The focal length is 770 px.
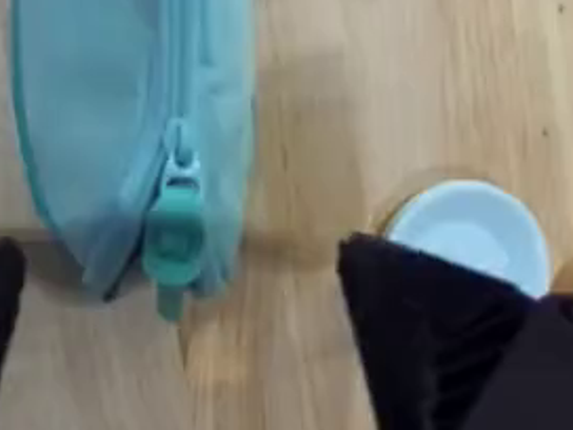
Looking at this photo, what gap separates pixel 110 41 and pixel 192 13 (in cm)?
2.5

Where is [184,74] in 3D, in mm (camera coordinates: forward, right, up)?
(208, -28, 38)

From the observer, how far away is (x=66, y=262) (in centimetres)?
28.9

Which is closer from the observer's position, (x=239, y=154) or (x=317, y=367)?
(x=239, y=154)

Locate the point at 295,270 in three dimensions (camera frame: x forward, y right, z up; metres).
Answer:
(0.321, 0.003, -0.023)

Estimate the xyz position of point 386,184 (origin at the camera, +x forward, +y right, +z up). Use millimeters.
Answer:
(333, 41, 13)

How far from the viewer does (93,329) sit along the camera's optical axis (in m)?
0.29

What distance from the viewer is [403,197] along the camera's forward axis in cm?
33.6

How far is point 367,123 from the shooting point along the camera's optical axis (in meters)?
0.33

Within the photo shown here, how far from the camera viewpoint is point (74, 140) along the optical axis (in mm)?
227

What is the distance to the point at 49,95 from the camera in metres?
0.23

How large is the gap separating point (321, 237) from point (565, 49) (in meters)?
0.14

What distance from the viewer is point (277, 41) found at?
0.31m

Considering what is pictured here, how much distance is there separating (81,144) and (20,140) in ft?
0.20

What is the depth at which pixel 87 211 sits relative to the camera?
0.23 metres

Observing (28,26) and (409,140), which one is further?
(409,140)

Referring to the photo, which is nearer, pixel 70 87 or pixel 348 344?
pixel 70 87

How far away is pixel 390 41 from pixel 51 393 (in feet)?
0.65

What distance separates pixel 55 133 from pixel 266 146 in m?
0.10

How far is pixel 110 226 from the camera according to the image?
8.41 inches

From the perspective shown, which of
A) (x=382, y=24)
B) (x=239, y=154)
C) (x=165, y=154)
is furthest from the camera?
(x=382, y=24)

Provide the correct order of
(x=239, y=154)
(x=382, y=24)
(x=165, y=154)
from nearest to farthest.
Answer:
(x=165, y=154) → (x=239, y=154) → (x=382, y=24)

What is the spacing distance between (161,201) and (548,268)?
20.0 centimetres
